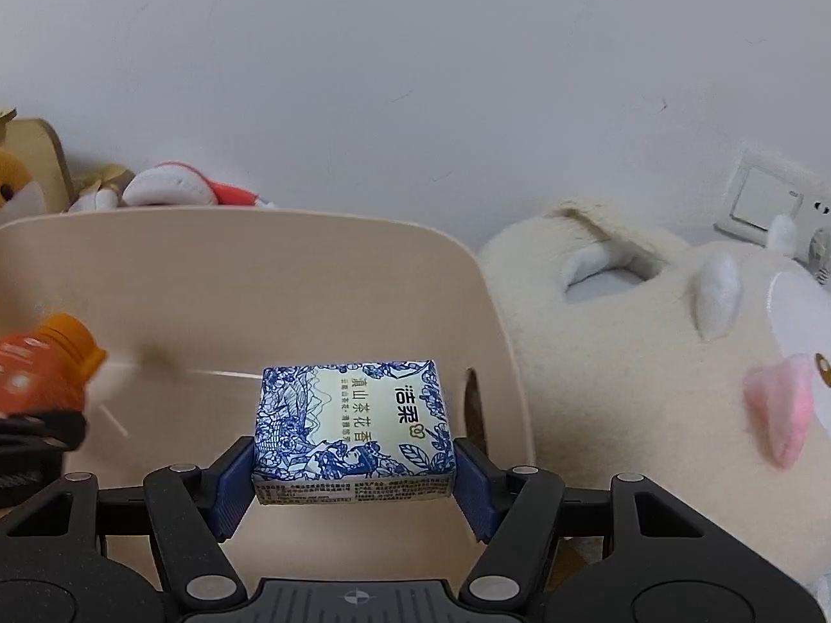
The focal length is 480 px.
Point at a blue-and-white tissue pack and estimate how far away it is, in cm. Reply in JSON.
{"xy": [355, 431], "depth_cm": 13.3}
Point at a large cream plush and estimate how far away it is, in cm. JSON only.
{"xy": [679, 350], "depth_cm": 16.9}
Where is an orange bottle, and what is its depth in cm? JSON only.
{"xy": [31, 370], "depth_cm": 17.8}
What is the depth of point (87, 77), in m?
0.336
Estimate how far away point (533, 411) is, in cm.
20.3
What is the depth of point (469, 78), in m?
0.305
